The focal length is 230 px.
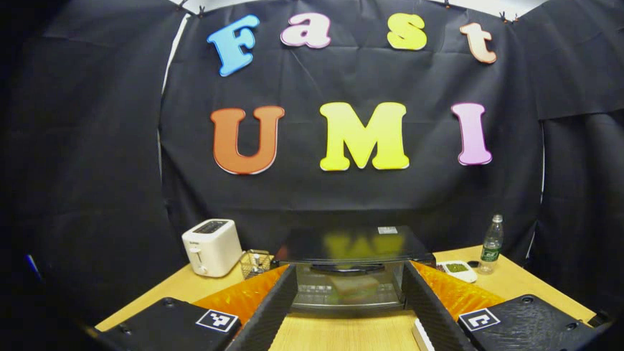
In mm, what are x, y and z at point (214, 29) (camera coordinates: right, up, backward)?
(-538, 802, -844)

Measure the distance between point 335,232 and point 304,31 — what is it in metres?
0.918

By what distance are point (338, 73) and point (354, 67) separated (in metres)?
0.072

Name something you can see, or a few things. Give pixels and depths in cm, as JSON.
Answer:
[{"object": "shut electric oven", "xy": [348, 271], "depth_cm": 39.8}]

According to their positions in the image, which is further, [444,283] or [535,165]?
[535,165]

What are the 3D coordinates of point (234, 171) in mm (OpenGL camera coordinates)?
(-317, 14, -892)

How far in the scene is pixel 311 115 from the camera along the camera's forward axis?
85.8cm

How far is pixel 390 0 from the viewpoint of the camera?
750mm

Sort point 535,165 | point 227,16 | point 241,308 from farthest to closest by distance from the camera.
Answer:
point 227,16
point 535,165
point 241,308

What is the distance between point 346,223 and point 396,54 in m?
0.819

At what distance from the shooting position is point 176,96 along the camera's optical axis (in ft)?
2.824

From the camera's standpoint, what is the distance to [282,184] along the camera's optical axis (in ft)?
2.872

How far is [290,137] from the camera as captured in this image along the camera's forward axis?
2.844ft

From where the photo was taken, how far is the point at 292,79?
0.856 metres

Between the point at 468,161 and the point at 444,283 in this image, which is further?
the point at 468,161

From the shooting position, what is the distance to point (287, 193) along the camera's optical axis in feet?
2.866

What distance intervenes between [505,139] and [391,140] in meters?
0.536

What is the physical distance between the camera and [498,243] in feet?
1.481
